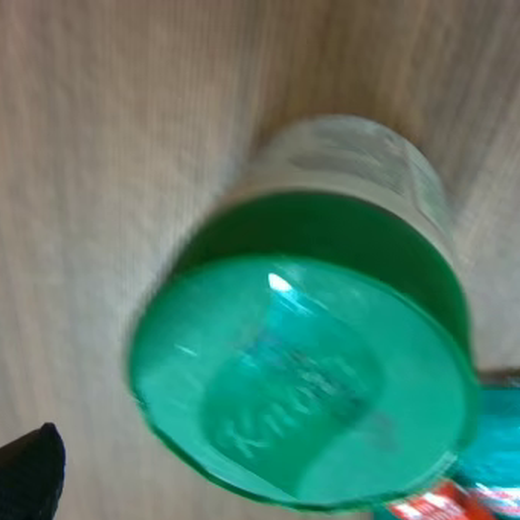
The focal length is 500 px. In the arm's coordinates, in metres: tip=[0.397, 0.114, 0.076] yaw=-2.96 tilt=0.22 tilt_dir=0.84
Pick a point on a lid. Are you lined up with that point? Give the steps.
Lid: pixel (304, 386)
Spot straight below the gripper: (300, 454)
Error right in the picture ≈ 0.000 m
Error up in the picture ≈ 0.018 m
Picture right, in the arm's axes = (cos(yaw), sin(yaw)) = (cos(-2.96), sin(-2.96)) = (-0.984, -0.181)
Picture up, in the arm's axes = (-sin(yaw), cos(yaw)) = (0.181, -0.984)
Move = error right · picture right + error up · picture up = 0.000 · (-0.984, -0.181) + 0.018 · (0.181, -0.984) = (0.003, -0.018) m
New position = tip + move = (0.397, 0.114) + (0.003, -0.018) = (0.400, 0.096) m
Distance to move = √(0.003² + (-0.018)²) = 0.018 m
Lined up (within 0.02 m)? 0.018 < 0.02, so yes
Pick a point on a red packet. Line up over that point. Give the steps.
Red packet: pixel (444, 513)
Spot straight below the gripper: (300, 454)
Error right in the picture ≈ 0.046 m
Error up in the picture ≈ -0.103 m
Picture right, in the arm's axes = (cos(yaw), sin(yaw)) = (cos(-2.96), sin(-2.96)) = (-0.984, -0.181)
Picture up, in the arm's axes = (-sin(yaw), cos(yaw)) = (0.181, -0.984)
Move = error right · picture right + error up · picture up = 0.046 · (-0.984, -0.181) + (-0.103) · (0.181, -0.984) = (-0.064, 0.093) m
New position = tip + move = (0.397, 0.114) + (-0.064, 0.093) = (0.333, 0.207) m
Distance to move = √((-0.064)² + 0.093²) = 0.113 m
Lined up before the move (within 0.02 m)? 0.113 ≥ 0.02, so no
